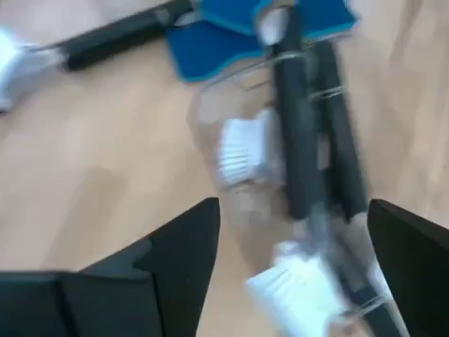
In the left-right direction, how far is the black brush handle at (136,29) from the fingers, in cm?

Left: 15.2 cm.

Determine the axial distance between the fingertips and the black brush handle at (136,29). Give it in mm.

270 mm.

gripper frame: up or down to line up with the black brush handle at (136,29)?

Up.

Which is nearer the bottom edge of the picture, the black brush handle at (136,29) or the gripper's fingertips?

The gripper's fingertips.

